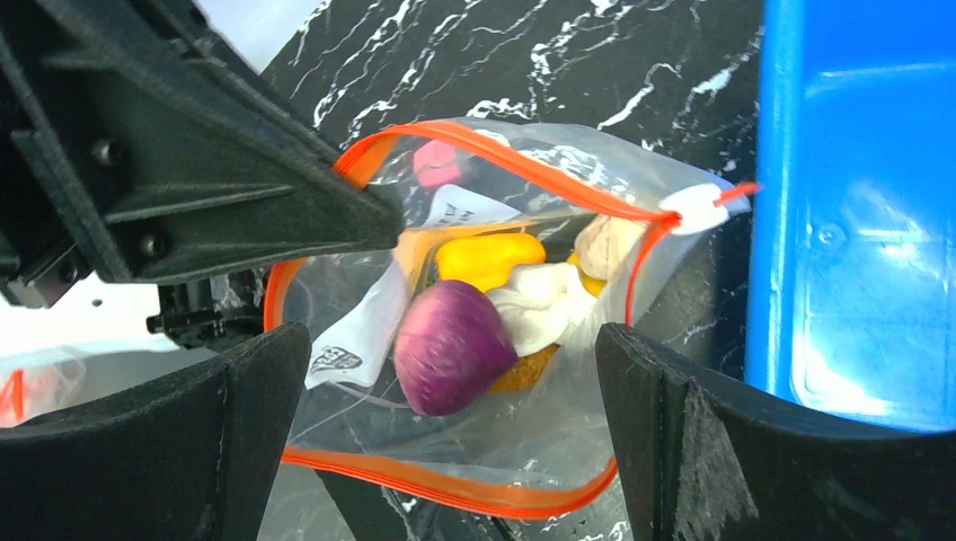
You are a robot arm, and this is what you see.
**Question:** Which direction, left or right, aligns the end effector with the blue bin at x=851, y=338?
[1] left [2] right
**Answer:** [2] right

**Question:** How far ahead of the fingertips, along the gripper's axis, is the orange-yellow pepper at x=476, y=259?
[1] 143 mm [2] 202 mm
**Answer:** [1] 143 mm

